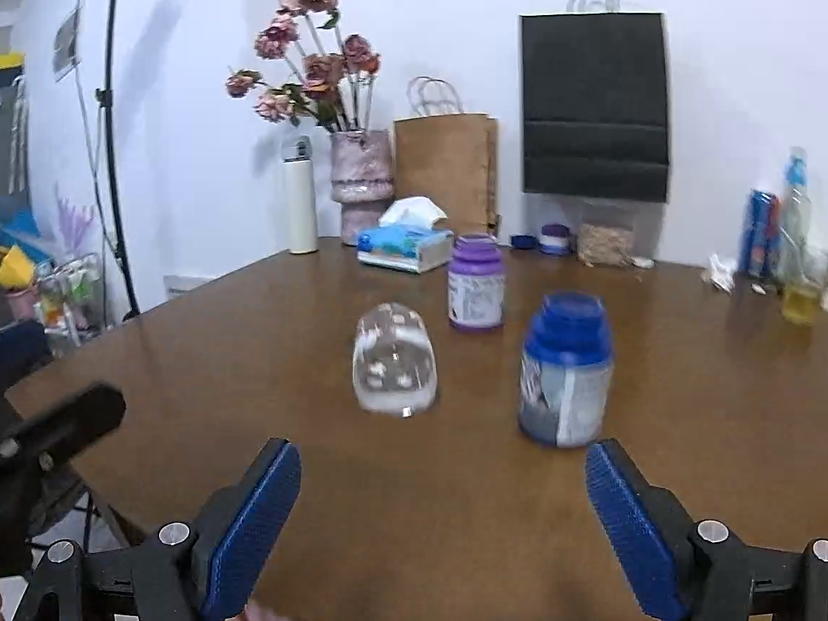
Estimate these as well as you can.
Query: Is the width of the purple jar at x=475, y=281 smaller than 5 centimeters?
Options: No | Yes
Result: No
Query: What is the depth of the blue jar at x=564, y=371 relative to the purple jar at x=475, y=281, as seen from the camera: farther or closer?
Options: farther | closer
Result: closer
